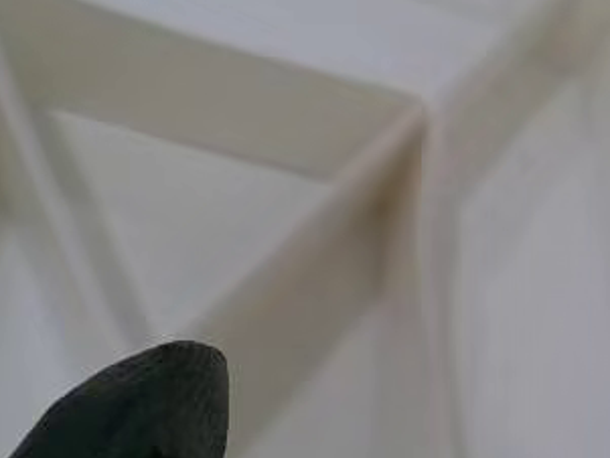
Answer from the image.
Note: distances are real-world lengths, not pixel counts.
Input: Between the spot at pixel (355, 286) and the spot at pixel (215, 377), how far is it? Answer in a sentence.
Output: Measured in 3D, the distance from the spot at pixel (215, 377) to the spot at pixel (355, 286) is 7.4 cm.
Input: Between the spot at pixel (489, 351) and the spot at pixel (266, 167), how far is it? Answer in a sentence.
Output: Measured in 3D, the distance from the spot at pixel (266, 167) to the spot at pixel (489, 351) is 6.3 cm.
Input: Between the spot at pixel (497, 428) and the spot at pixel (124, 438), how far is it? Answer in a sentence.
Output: Measured in 3D, the distance from the spot at pixel (124, 438) to the spot at pixel (497, 428) is 10.0 cm.
